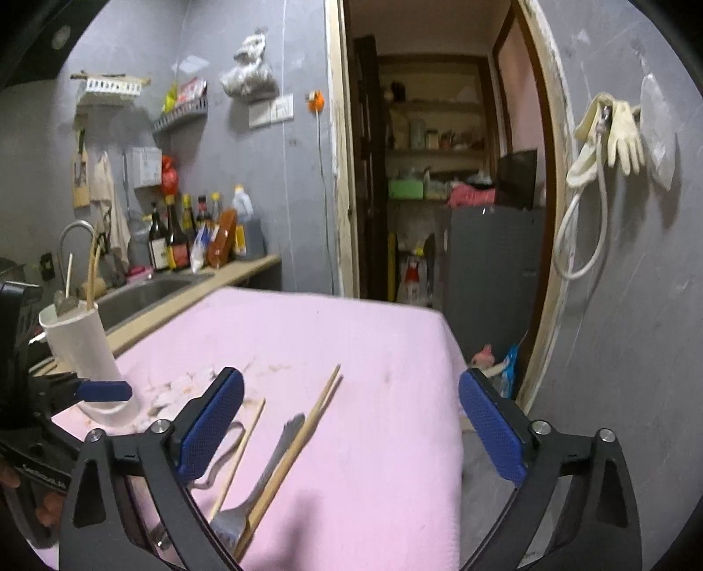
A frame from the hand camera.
The spot at <344, 380> farther than the fork at <268, 470> by?
About 4.3 inches.

Quick sanity check: the open doorway at <440, 176> more than 90 inches out from the camera? Answer yes or no.
no

dist the sink at <150, 290> to the fork at <268, 470>?
Roughly 33.8 inches.

Tell me the distance from the camera to the spot at <335, 372>.
Roughly 11.2 inches.

